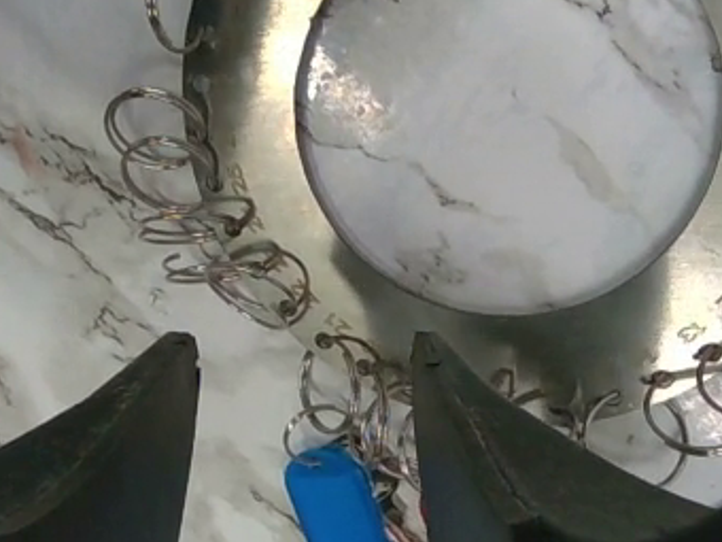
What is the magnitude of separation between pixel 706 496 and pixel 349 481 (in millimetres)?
82

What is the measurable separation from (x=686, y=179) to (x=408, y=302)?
64 millimetres

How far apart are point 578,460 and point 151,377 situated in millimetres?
60

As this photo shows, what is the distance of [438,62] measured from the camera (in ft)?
0.566

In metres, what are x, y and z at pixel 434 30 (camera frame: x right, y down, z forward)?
(0.015, -0.049, 0.170)

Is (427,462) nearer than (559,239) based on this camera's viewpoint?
Yes

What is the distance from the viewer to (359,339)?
0.198 meters

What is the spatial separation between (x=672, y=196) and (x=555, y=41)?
0.039m

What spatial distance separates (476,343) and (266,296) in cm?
5.1

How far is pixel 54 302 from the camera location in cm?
22.1

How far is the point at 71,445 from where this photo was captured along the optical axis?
0.093 metres

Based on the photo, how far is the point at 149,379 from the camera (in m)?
0.116

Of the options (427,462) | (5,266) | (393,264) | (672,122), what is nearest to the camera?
(427,462)

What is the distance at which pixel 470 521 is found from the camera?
9.0 cm

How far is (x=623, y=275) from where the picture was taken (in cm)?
17.8

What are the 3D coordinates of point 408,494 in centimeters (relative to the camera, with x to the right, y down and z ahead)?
(1.2, 5.5, 21.1)

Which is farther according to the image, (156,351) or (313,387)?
(313,387)

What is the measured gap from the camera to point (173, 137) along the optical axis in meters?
0.194

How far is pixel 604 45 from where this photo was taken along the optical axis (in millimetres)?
163

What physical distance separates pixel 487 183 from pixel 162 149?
7.7 cm

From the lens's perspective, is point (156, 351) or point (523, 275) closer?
point (156, 351)

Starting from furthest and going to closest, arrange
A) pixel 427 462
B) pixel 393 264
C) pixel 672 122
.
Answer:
pixel 393 264 → pixel 672 122 → pixel 427 462

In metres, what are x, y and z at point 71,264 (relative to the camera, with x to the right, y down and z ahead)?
(-0.076, -0.002, 0.215)
